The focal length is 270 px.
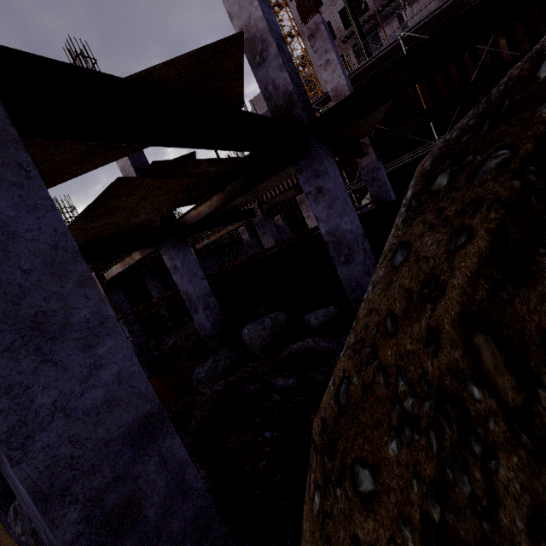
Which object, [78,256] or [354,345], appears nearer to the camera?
[78,256]

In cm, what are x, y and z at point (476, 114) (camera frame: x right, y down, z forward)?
(120, -93, 161)

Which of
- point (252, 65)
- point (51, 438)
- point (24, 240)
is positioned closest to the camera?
point (51, 438)

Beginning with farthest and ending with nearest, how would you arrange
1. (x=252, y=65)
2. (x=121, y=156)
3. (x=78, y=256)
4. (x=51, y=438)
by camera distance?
(x=252, y=65)
(x=121, y=156)
(x=78, y=256)
(x=51, y=438)

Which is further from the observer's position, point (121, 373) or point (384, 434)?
point (121, 373)

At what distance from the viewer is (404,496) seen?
4.02 ft

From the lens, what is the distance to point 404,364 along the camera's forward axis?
4.24ft

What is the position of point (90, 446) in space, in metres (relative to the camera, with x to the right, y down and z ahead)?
(-0.87, 0.82, 1.29)

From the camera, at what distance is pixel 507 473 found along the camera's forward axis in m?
1.01

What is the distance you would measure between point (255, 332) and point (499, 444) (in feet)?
22.6

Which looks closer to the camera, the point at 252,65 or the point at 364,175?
the point at 252,65

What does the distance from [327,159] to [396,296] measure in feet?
14.0

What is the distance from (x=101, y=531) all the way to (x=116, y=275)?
10.6 m

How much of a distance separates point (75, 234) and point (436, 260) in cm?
606

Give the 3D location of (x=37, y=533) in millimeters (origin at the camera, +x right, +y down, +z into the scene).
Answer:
(-2412, 2665, 2791)

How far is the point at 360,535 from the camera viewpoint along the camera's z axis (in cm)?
139

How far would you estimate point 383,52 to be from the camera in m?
10.2

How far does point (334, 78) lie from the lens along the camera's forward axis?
8.83 m

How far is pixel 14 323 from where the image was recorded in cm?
121

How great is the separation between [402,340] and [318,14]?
11040mm

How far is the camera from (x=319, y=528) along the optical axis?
1.66 metres

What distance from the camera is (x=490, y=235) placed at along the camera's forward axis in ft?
3.77

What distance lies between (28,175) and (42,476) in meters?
1.41
